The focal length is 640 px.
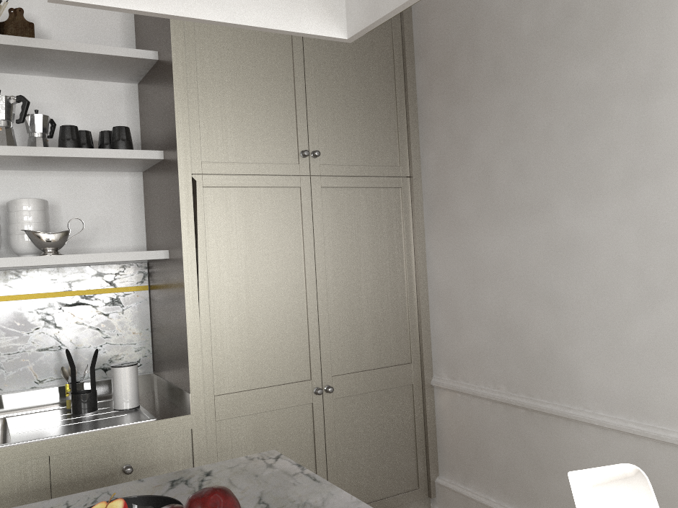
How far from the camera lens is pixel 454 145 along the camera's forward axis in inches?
100

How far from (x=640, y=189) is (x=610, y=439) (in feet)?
2.55

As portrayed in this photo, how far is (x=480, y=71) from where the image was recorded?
2396 mm

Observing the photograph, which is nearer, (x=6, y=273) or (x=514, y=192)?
(x=514, y=192)

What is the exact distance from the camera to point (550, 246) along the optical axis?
7.03 feet

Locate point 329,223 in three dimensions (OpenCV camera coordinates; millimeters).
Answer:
(-39, -124, 2550)

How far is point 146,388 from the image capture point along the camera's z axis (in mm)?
2671

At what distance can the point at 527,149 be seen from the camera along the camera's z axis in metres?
2.21

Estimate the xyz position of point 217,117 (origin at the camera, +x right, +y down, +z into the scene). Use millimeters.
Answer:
(-443, -498, 2335)

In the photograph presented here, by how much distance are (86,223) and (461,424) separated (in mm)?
1718

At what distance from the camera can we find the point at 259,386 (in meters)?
2.39

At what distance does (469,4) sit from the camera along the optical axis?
7.97 ft

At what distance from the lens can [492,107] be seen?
235 cm

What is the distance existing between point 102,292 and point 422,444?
147 cm

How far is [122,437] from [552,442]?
1440 mm

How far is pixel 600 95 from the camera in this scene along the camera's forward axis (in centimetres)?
194

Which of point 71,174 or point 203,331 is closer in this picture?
point 203,331

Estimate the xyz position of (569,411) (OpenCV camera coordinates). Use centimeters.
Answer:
(76, 52, 210)

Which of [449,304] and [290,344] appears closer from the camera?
[290,344]

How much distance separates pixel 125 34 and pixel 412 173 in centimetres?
134

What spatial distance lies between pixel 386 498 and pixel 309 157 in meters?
1.43
